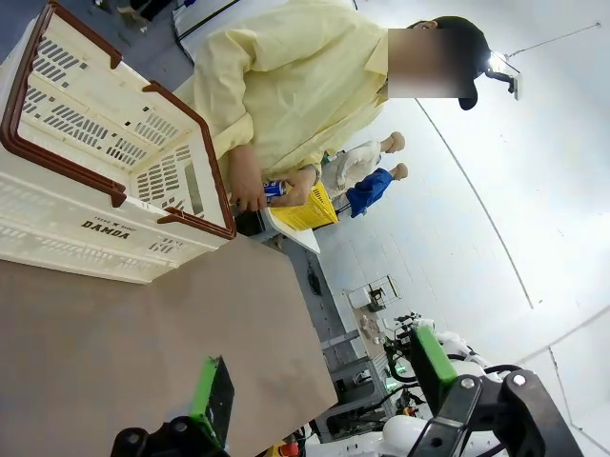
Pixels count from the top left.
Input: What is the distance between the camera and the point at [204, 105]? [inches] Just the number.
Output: 30.7
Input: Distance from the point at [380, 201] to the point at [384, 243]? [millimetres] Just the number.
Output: 594
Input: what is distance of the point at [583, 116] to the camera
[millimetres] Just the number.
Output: 3570
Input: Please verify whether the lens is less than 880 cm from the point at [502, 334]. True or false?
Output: true
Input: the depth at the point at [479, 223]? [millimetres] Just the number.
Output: 4063
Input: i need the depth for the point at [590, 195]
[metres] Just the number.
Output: 3.430
